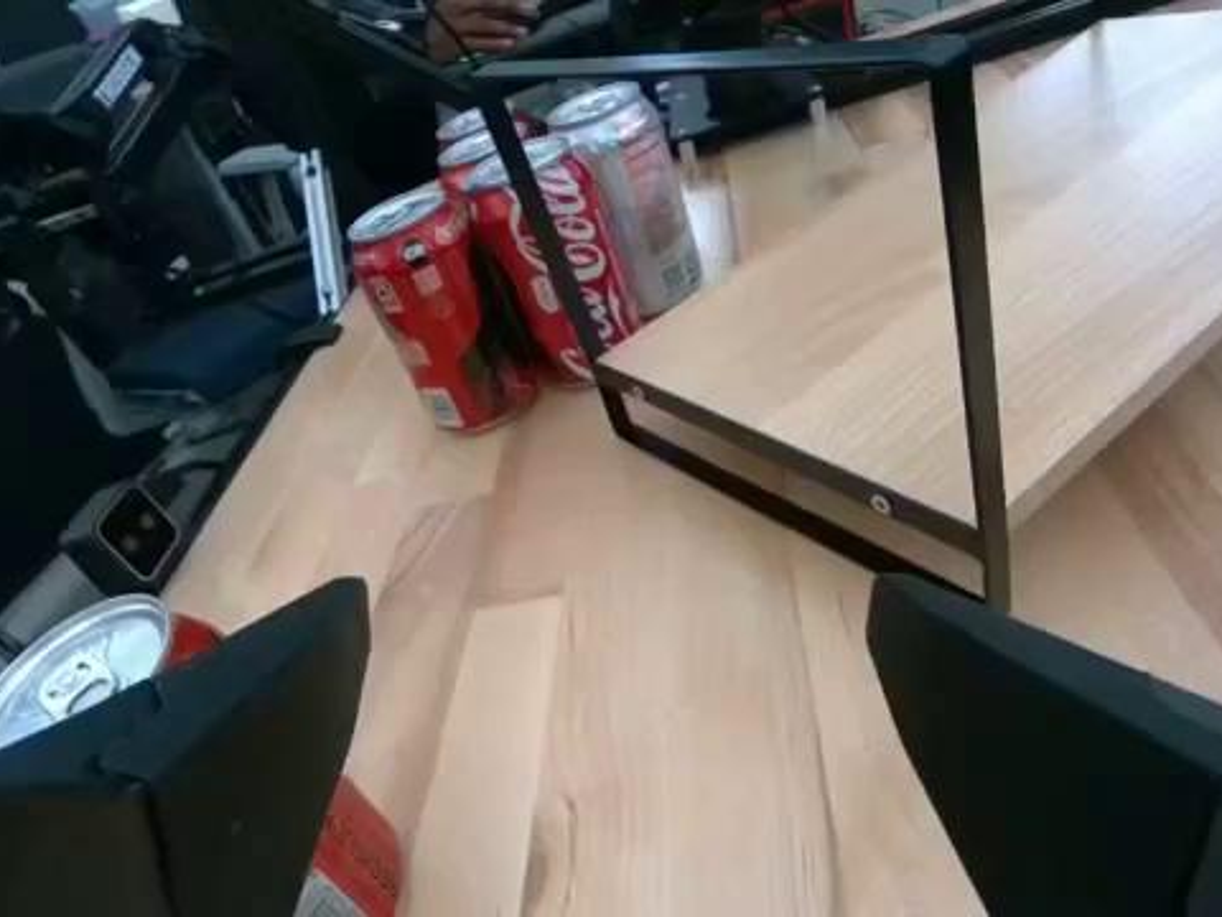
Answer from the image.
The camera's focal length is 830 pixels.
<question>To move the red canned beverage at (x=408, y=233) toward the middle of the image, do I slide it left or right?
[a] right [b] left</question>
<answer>[a]</answer>
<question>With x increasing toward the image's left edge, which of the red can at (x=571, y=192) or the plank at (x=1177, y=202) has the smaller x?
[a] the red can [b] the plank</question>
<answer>[b]</answer>
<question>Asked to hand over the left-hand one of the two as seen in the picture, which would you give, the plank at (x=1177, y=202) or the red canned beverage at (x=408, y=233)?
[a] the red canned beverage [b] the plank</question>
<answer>[a]</answer>
